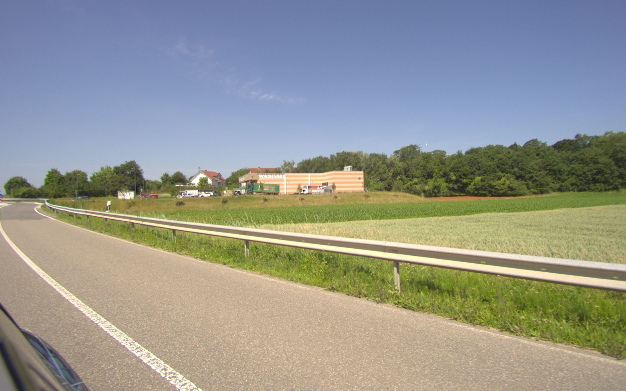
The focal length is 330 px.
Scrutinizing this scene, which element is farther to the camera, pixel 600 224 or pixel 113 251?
pixel 600 224

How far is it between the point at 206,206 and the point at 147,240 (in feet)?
225

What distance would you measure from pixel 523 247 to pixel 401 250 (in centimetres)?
436

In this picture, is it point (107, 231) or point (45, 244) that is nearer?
point (45, 244)

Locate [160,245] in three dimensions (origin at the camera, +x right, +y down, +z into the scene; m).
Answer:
(-4.63, 1.56, 10.22)

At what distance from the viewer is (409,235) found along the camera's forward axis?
16.9 metres

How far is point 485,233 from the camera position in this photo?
57.0 ft

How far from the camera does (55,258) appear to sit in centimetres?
843

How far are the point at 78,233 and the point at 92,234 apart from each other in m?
0.95

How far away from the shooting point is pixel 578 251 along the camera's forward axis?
1093cm

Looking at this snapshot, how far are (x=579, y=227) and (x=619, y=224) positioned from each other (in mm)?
2998

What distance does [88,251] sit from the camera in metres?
9.70

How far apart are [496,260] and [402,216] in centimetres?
2853

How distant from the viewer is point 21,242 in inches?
455

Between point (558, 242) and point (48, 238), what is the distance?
67.1 ft

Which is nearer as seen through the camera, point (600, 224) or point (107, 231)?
point (107, 231)

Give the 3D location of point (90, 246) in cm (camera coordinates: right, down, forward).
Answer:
(-703, 164, 1052)

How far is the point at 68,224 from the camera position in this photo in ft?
65.4

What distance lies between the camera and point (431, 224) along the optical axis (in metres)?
24.0

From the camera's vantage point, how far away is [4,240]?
1232 cm

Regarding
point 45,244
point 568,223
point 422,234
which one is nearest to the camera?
point 45,244

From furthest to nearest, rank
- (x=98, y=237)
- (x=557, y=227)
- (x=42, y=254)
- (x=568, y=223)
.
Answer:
1. (x=568, y=223)
2. (x=557, y=227)
3. (x=98, y=237)
4. (x=42, y=254)

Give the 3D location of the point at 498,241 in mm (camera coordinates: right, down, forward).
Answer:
(7941, 1900, 13605)
